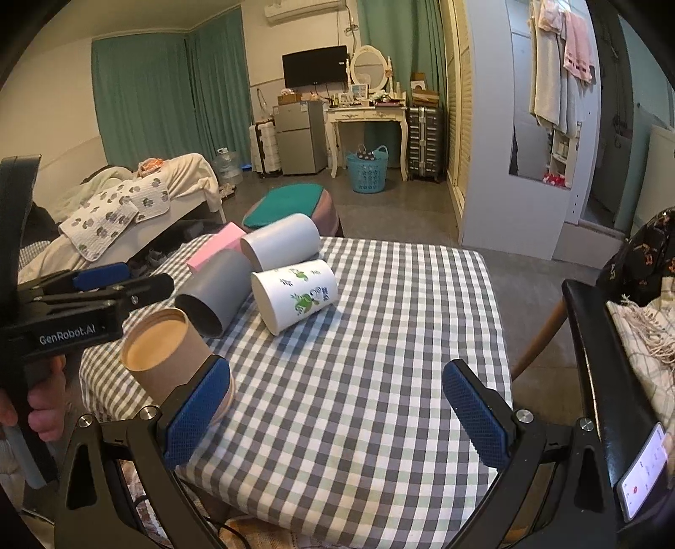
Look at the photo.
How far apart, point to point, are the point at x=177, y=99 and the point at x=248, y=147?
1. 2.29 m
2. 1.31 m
2

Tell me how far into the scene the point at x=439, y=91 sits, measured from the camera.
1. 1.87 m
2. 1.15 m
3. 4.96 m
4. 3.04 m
1

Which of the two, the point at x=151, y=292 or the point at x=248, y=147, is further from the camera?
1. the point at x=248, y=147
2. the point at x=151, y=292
1

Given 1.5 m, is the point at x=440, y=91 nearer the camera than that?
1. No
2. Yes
1

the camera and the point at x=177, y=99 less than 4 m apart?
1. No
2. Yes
2

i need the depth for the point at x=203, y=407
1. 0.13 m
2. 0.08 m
2

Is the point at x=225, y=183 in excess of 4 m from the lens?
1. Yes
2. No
2

